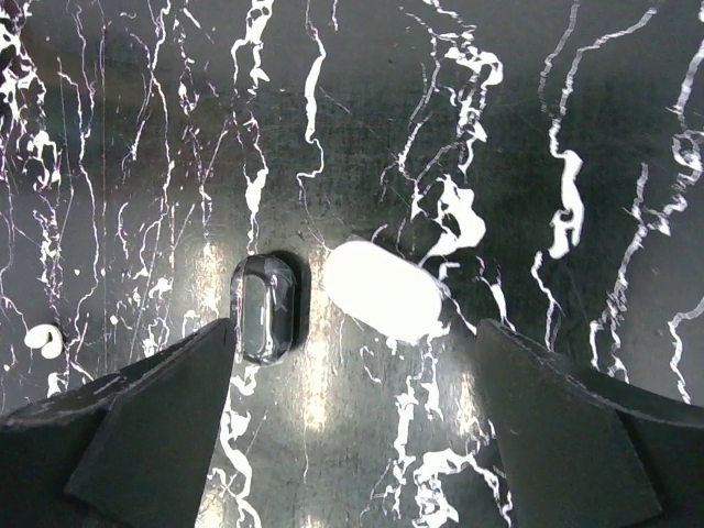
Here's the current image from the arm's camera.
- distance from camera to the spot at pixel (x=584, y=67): 203 mm
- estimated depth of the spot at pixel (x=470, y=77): 220 mm
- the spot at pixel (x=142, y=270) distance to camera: 305 mm
